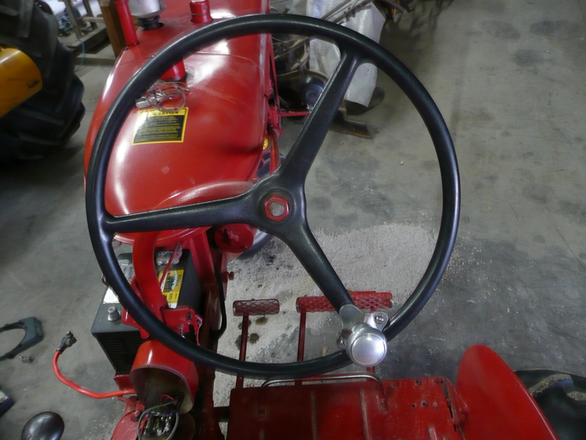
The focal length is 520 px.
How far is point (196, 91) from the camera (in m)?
0.878
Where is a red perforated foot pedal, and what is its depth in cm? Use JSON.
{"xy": [251, 311], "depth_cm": 106.2}
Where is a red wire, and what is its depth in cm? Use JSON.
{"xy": [84, 390], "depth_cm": 85.0}
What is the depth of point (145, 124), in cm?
82.0
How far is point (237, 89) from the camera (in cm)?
91.3
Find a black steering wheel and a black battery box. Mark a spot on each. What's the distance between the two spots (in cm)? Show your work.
Black steering wheel: pixel (272, 190), depth: about 64.6 cm
Black battery box: pixel (129, 335), depth: about 80.9 cm
Offset across the image: about 31.6 cm
Depth offset = 80.9 - 64.6 = 16.3 cm
Total distance = sqrt(offset across the image^2 + depth offset^2) = sqrt(31.6^2 + 16.3^2) = 35.6 cm
